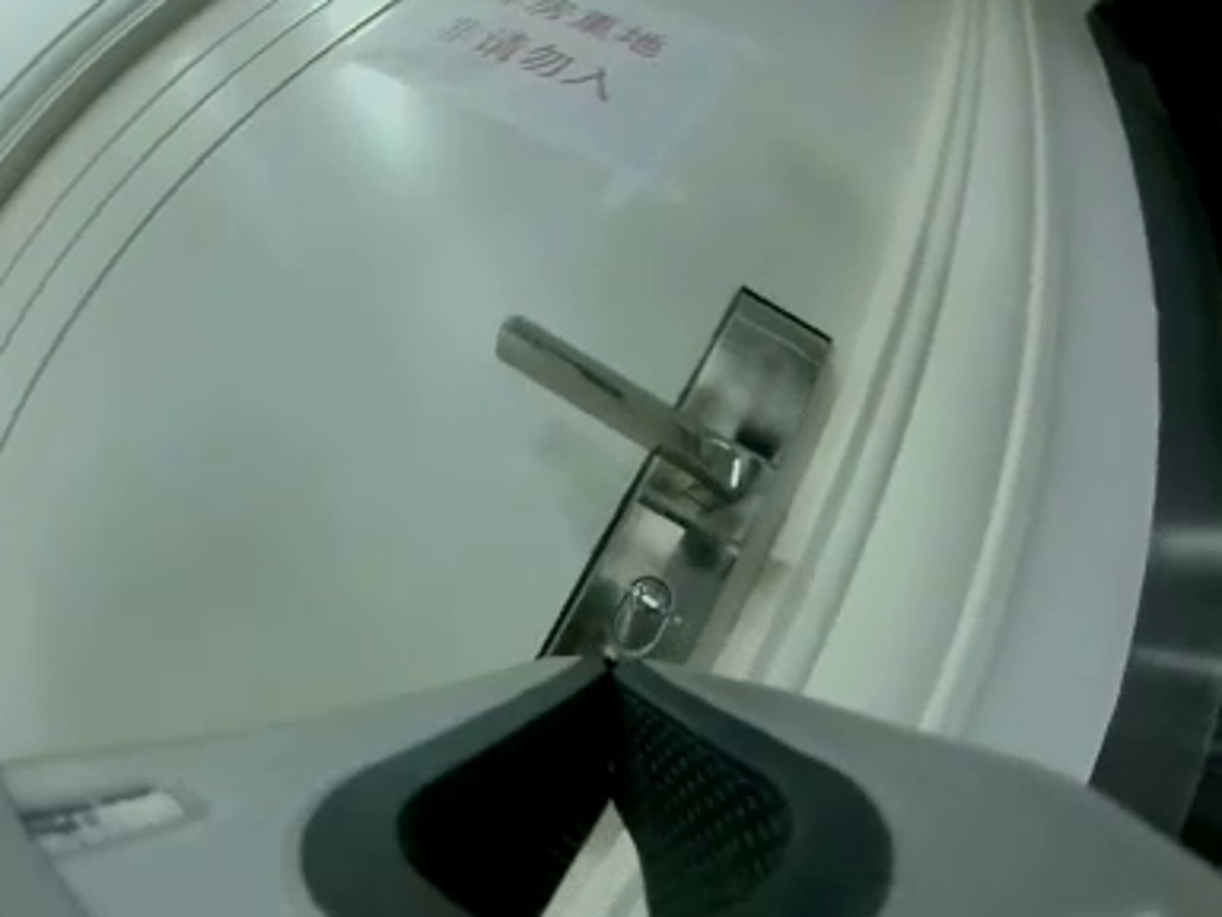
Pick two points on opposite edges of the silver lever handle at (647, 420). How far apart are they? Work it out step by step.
Physical size ≈ 12.6 cm
Edges: (504, 328), (750, 487)
Size in the image = √((750 - 504)² + (487 - 328)²) = 293 px
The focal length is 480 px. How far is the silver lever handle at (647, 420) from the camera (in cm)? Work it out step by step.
Distance = focal length × physical size / size in the image = 480 × 12.6 / 293 = 20.6 cm
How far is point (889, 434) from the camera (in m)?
0.241
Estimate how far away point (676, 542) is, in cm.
23.9
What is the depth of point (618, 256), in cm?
29.4
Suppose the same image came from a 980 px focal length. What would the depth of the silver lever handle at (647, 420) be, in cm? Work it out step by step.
Distance = focal length × physical size / size in the image = 980 × 12.6 / 293 = 42.1 cm
